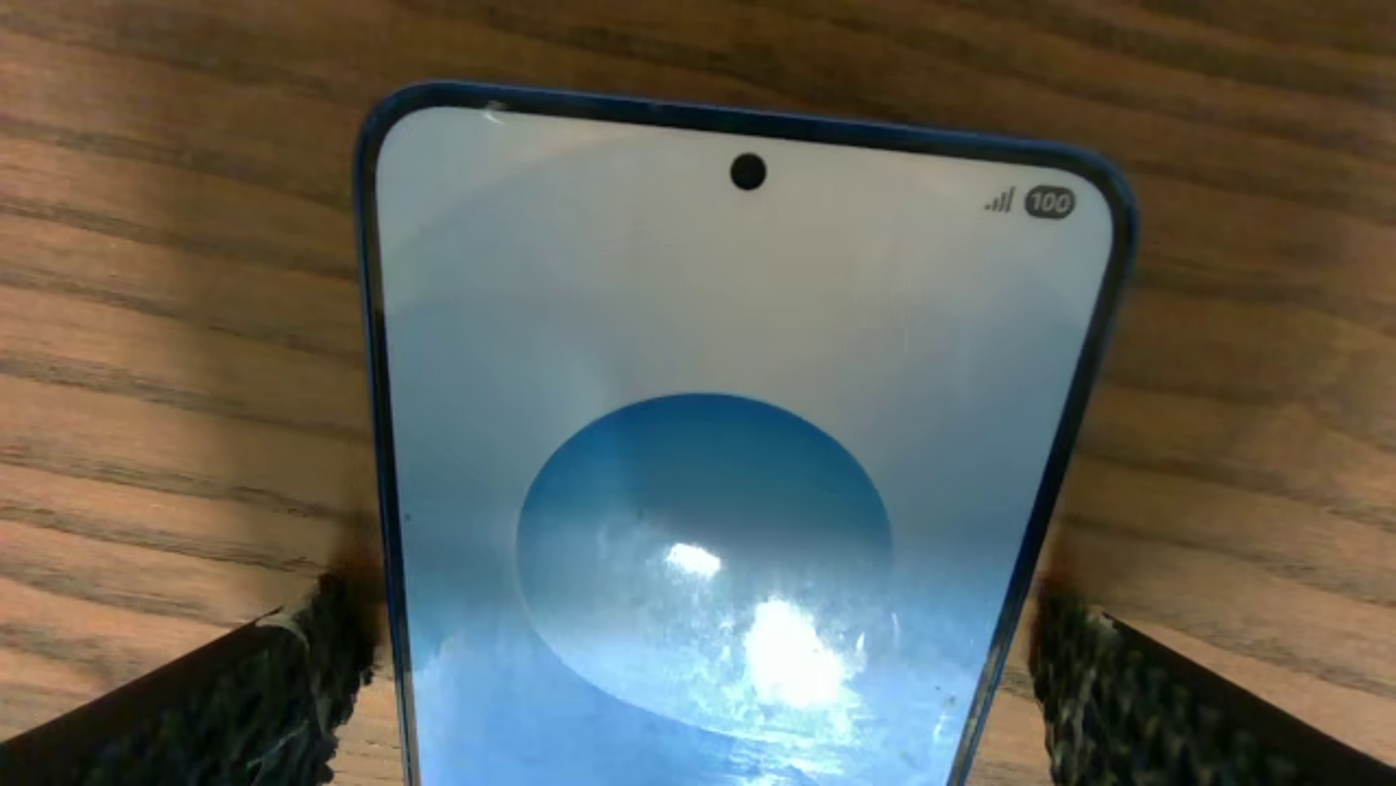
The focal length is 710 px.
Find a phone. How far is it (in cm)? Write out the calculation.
Pixel: (738, 319)
Edges: (376, 434), (1074, 434)
Size in the image = 1074 - 376 = 698 px
Real size ≈ 8.1 cm
Depth = focal length × real size / size in the image = 710 × 8.1 / 698 = 8.2 cm
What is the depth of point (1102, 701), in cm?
6.9
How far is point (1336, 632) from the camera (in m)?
0.095
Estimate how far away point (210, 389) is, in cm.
8.5
